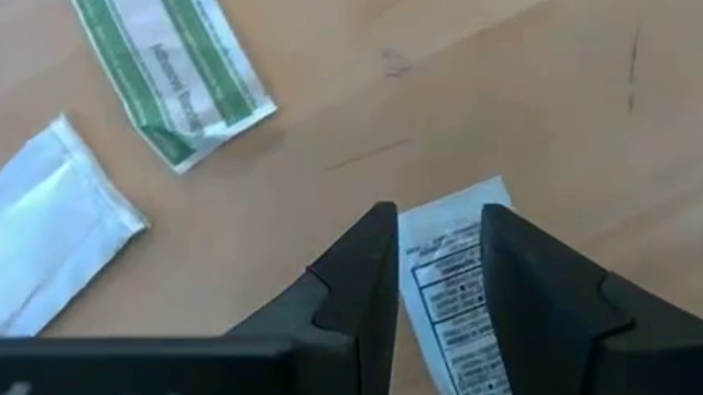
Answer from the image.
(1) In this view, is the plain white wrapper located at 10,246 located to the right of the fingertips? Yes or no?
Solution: no
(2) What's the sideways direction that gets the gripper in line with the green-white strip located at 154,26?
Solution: left
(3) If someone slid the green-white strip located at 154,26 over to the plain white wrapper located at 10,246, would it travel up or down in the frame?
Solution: down
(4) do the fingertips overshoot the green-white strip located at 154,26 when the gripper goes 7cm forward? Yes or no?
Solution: yes
